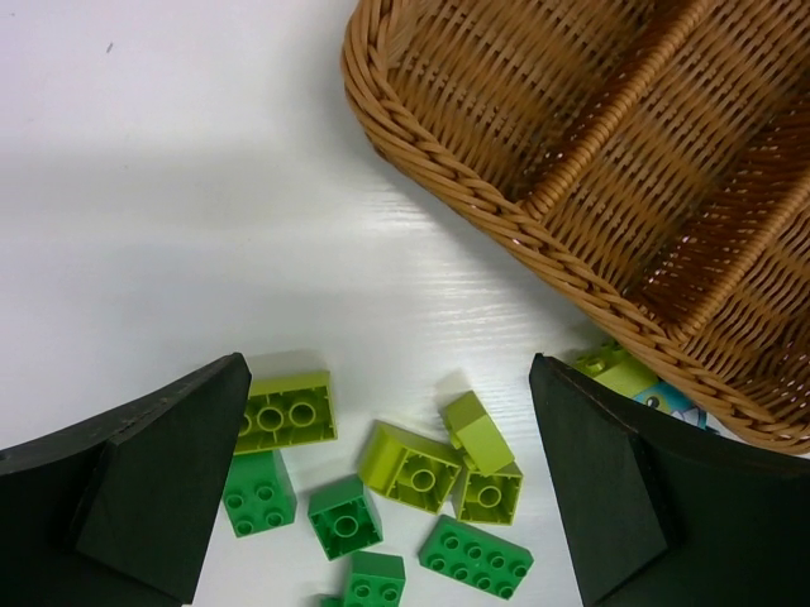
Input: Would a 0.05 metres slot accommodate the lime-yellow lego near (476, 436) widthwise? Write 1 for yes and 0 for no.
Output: 1
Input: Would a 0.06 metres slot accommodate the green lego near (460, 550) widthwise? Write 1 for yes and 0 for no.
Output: 1
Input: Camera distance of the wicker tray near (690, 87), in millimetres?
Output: 251
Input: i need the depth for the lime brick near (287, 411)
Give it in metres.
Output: 0.254
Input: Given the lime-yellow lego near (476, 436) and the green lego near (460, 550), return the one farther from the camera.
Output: green lego
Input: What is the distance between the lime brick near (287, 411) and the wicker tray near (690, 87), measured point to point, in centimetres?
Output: 26.4
